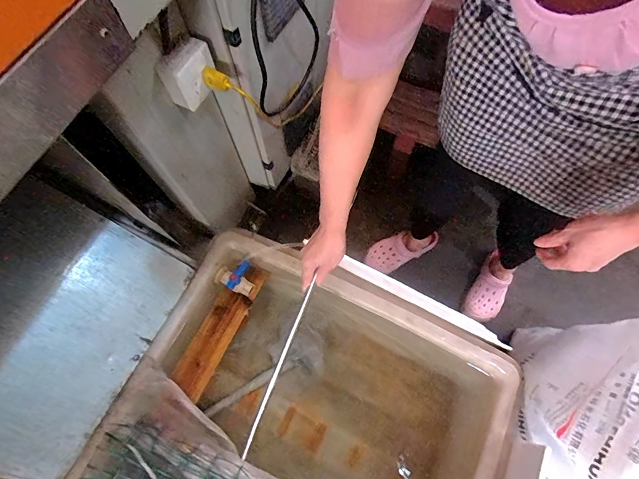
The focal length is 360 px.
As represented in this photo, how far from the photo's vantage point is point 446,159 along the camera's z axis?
103.6cm

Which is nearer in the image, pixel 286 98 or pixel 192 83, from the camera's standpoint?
pixel 192 83

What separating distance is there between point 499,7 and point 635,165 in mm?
387

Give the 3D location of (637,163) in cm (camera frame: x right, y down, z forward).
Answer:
(44.1, -10.6, 49.3)

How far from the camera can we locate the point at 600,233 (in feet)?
1.369

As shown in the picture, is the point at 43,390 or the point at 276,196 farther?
the point at 276,196

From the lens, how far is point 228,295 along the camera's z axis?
0.921m

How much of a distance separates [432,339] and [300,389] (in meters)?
0.385

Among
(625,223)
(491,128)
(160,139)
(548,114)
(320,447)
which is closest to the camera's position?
(625,223)

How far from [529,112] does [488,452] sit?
2.194 ft

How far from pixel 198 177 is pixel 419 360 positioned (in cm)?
76.5

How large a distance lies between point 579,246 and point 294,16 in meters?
0.640

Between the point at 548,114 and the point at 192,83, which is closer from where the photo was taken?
the point at 548,114

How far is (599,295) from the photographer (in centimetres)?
111.0

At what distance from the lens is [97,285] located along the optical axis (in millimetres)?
793

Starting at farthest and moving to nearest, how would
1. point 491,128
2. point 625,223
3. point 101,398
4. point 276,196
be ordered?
point 276,196, point 101,398, point 491,128, point 625,223

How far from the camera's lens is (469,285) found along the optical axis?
1092mm

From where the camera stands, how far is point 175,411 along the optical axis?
76.7cm

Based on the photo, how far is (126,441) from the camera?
0.771m

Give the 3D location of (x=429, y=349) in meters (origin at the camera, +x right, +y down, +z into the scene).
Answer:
(0.313, 0.313, 1.029)

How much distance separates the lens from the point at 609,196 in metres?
0.561

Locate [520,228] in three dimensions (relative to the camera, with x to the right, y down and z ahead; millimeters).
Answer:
(597, -33, 1067)

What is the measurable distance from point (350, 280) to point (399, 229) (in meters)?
0.335
